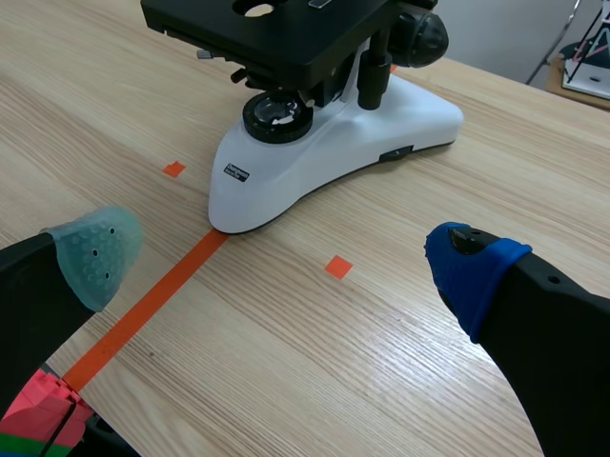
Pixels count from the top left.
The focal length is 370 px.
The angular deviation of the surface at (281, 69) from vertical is 5 deg.
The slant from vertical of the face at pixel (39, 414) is 9 deg.
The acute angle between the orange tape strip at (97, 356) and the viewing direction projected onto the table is 35 deg.
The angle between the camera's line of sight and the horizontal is 55 deg.
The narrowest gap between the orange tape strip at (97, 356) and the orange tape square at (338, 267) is 100 mm.
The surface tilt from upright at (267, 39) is 89 deg.
